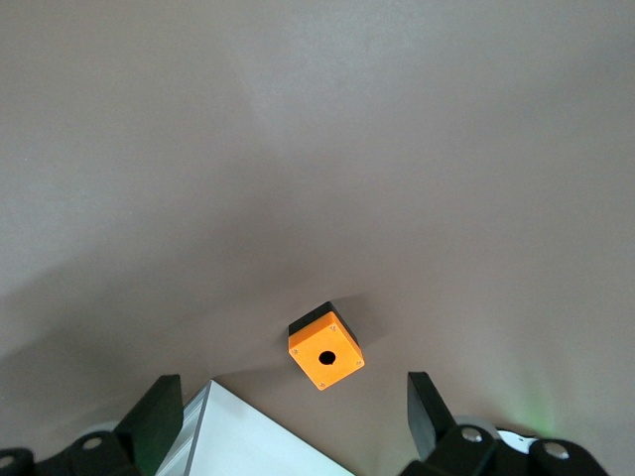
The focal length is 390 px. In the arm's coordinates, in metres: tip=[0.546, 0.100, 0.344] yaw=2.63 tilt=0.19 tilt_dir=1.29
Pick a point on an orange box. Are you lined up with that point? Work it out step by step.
Orange box: at (324, 349)
Spot straight below the gripper: (296, 206)
Offset right in the image ≈ 0.032 m
Offset up in the image ≈ -0.177 m
Image right, in the arm's axes = (cos(yaw), sin(yaw)) = (cos(2.63), sin(2.63)) = (-0.872, 0.490)
Image up, in the arm's axes = (-sin(yaw), cos(yaw)) = (-0.490, -0.872)
Move = offset right * image right + offset up * image up = 0.032 * (-0.872, 0.490) + (-0.177) * (-0.490, -0.872) = (0.059, 0.170) m
Goal = tip + move = (0.546, 0.100) + (0.059, 0.170) = (0.605, 0.270) m
Length of the move = sqrt(0.059^2 + 0.170^2) = 0.180 m
Lined up (within 0.02 m)? 0.180 >= 0.02, so no
